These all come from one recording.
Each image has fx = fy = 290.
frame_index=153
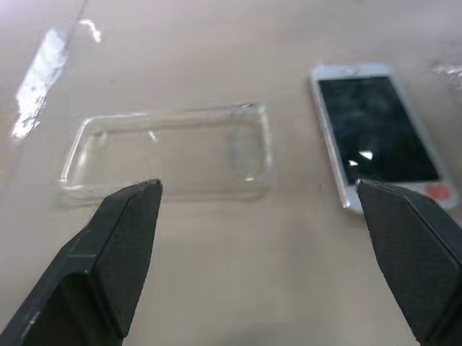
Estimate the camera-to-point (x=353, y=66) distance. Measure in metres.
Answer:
I'd estimate 0.204 meters.
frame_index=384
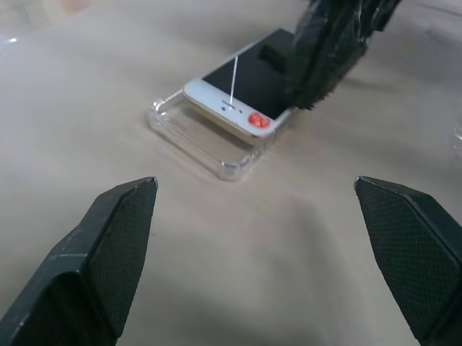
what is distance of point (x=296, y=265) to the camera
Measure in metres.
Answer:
I'd say 0.115 meters.
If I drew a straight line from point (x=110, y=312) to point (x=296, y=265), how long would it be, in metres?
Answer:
About 0.074 meters, straight-line.
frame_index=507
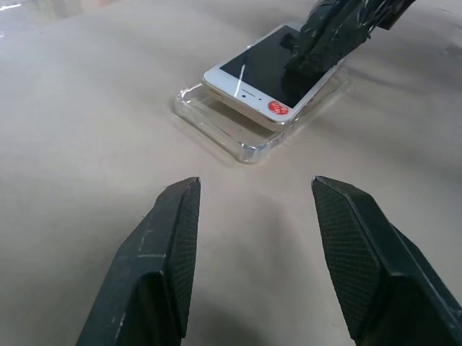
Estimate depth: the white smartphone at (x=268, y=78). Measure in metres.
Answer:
Maybe 0.166 meters.
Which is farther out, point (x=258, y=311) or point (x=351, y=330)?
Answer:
Point (x=258, y=311).
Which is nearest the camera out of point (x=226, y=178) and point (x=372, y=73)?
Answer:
Point (x=226, y=178), I think.
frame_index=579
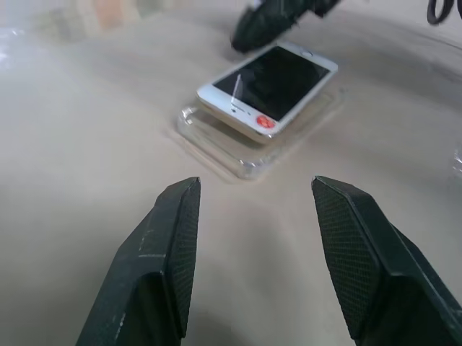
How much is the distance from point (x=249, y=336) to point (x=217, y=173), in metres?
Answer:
About 0.083 meters, straight-line.
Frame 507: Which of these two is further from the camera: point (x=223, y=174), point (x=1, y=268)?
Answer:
Point (x=223, y=174) is the more distant one.
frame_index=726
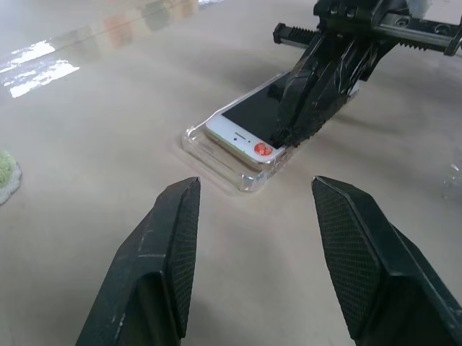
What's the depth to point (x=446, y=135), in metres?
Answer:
0.211 meters from the camera.
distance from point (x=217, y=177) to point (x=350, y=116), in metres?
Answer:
About 0.119 meters.
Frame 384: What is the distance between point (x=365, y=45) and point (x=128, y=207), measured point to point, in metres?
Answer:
That's roughly 0.135 meters.
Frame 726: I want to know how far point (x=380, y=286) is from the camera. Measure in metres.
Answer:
About 0.060 meters.
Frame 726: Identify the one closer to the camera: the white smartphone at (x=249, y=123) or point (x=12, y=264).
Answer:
Point (x=12, y=264) sits closer.
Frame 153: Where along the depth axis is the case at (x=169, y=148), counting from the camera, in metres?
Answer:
Estimated at 0.174 meters.
